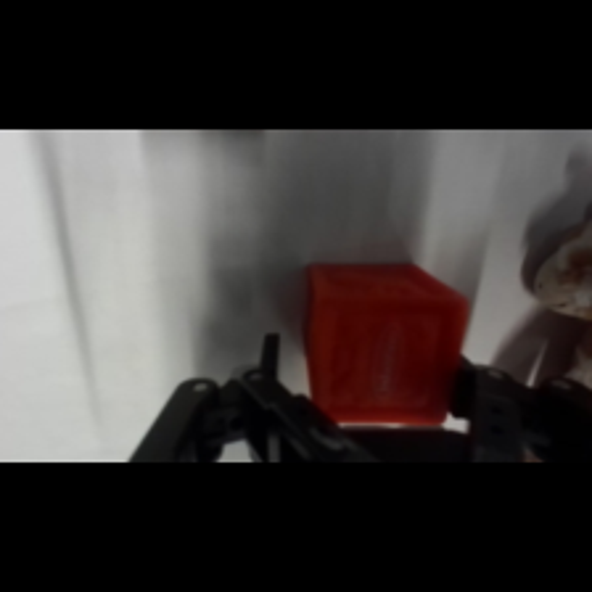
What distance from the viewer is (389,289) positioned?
0.12 metres

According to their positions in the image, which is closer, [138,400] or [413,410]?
[413,410]

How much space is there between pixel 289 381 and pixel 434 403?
0.08m

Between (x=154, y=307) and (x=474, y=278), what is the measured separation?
16.8cm

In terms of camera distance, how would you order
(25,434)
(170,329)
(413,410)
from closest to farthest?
(413,410) → (170,329) → (25,434)

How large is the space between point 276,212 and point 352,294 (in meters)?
0.06

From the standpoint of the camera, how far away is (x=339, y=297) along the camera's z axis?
0.12 metres

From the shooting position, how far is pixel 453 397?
0.12 metres

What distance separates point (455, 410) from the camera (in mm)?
122

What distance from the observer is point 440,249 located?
0.528 ft

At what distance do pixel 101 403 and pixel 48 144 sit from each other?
5.41 inches

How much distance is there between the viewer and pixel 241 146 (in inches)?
5.67

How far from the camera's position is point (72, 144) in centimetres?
14.3

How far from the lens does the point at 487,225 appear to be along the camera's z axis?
6.20 inches

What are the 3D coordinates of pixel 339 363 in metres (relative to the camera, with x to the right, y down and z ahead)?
(0.016, 0.024, 0.118)

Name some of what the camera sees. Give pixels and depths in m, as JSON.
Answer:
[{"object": "red cube", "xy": [376, 342], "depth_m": 0.116}, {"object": "white table", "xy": [120, 305], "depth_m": 0.167}]

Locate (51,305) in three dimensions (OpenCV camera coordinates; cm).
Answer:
(-12.8, 0.3, 16.6)

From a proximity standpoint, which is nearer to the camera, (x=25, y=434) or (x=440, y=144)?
(x=440, y=144)
